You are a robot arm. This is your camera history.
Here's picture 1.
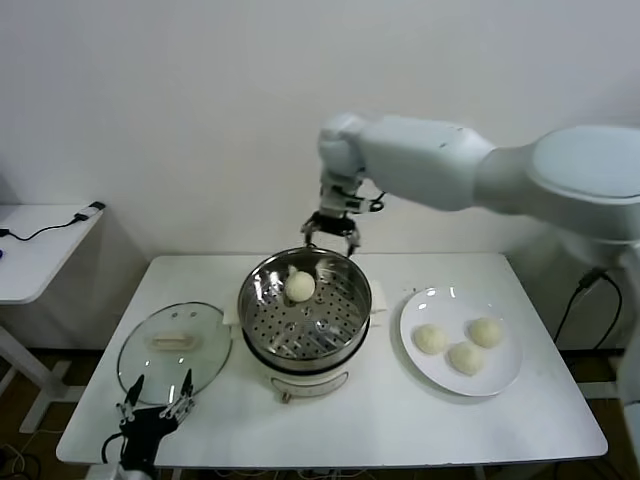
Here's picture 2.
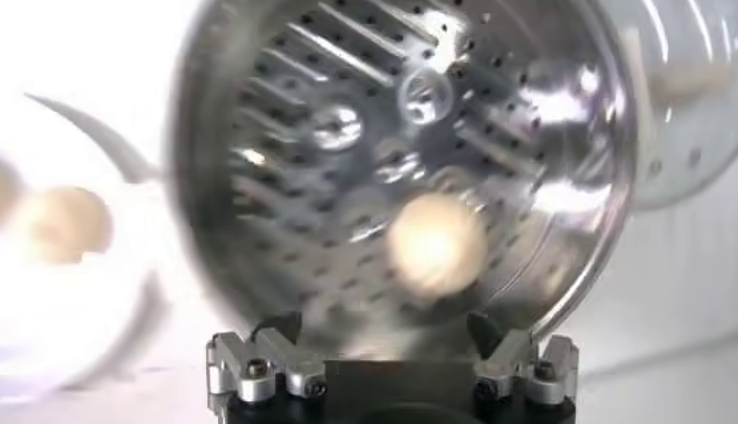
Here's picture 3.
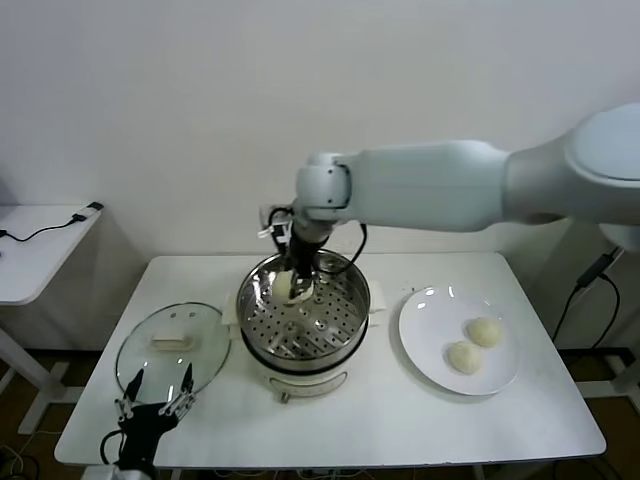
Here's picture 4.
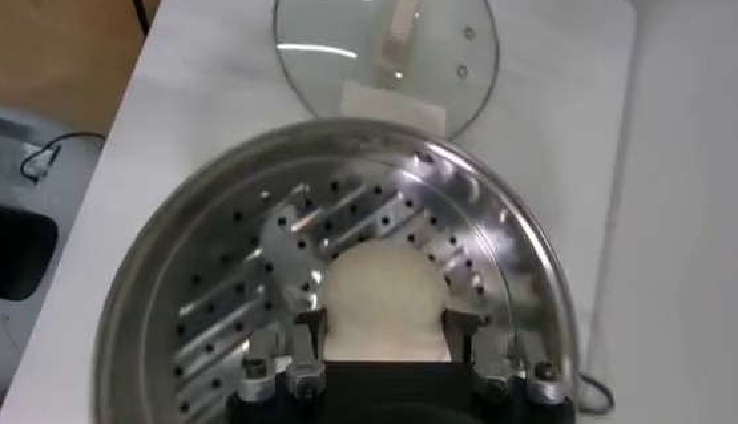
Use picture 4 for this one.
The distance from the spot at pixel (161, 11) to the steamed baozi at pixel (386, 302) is 440 mm.
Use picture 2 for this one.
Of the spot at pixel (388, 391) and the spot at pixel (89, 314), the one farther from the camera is the spot at pixel (89, 314).
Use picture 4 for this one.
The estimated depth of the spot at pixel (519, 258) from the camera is 297 mm.
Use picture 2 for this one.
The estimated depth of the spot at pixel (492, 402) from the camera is 145 mm.
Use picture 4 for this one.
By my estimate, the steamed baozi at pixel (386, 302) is 236 mm from the camera.
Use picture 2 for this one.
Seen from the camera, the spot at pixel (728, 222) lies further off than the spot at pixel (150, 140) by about 107 mm.
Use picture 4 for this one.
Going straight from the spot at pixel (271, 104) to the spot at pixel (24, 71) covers 993 mm.
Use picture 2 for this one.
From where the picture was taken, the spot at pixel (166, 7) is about 453 mm away.
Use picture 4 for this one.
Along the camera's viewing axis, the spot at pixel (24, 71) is 1086 mm out.
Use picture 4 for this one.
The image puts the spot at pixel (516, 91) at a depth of 555 mm.
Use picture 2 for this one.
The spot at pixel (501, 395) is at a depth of 147 mm.
